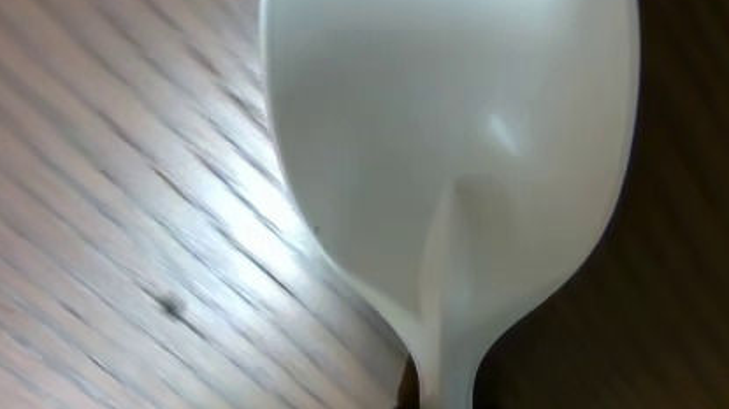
Quick one: depth of pixel (230, 99) in centimeters? Format: JSON
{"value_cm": 7.2}
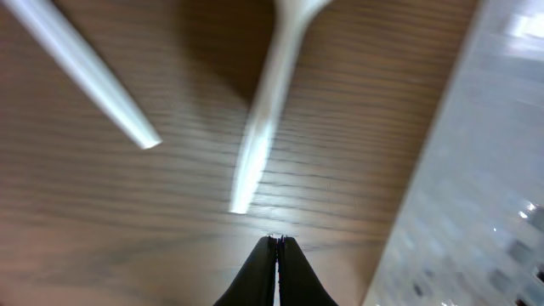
Quick one: depth of pixel (186, 220) in centimeters? Format: JSON
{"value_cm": 15.3}
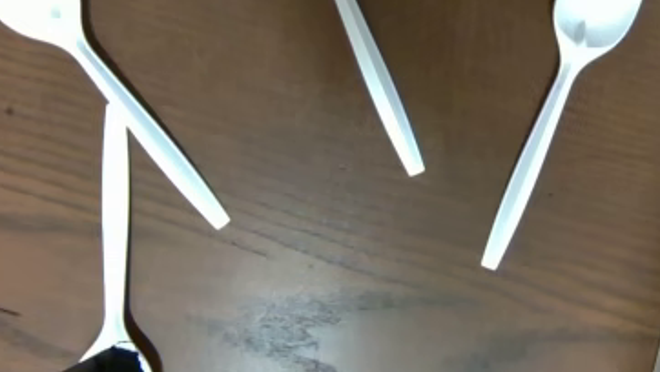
Quick one: depth of pixel (250, 327) in centimeters? Format: JSON
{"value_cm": 28.8}
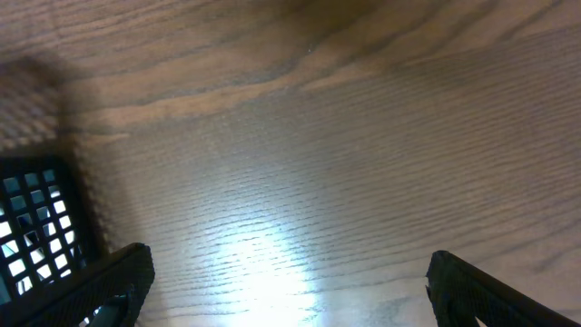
Quick one: depth of pixel (430, 36) in centimeters? Format: JSON
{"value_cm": 20.7}
